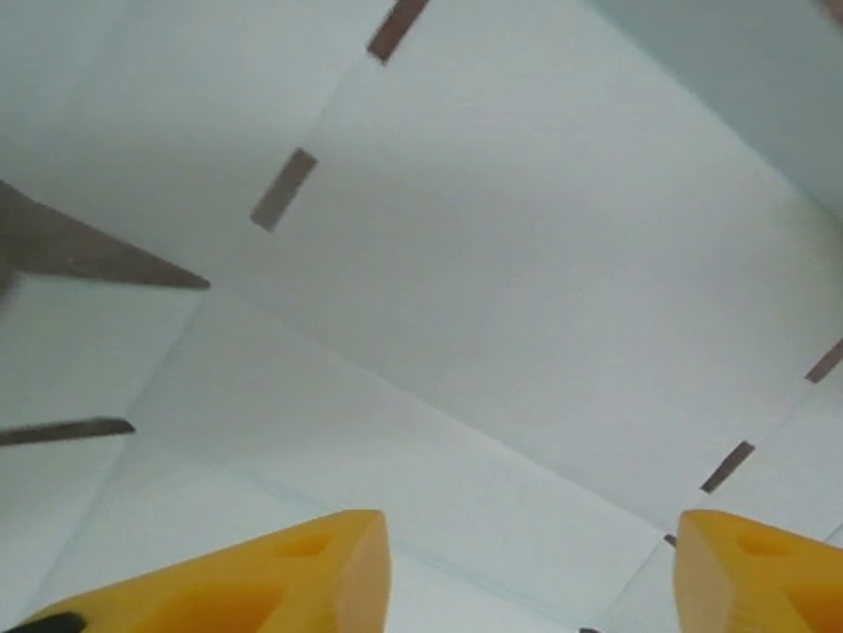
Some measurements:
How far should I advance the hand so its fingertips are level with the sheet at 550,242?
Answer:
Approx. 9.3 centimeters.
